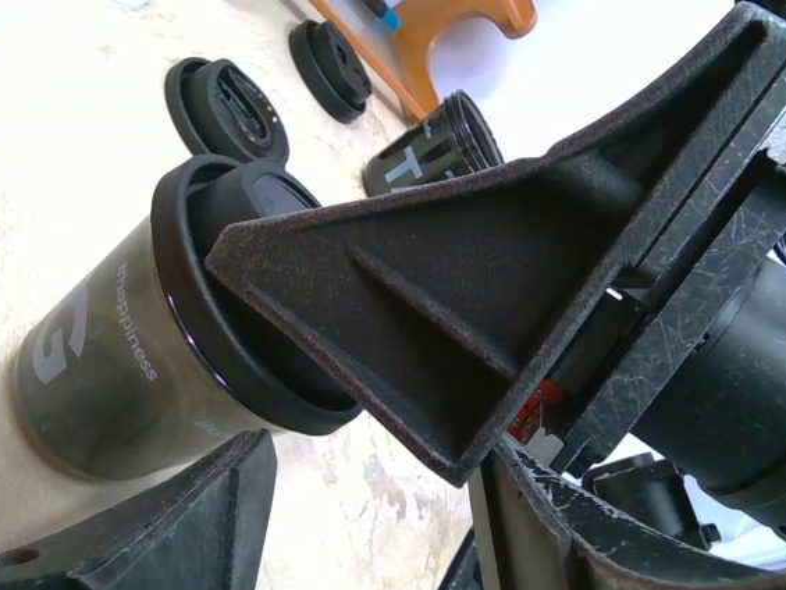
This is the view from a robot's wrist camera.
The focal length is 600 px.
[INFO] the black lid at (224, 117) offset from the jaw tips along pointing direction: 23.5 cm
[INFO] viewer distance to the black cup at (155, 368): 15.8 cm
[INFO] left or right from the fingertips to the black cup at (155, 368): Left
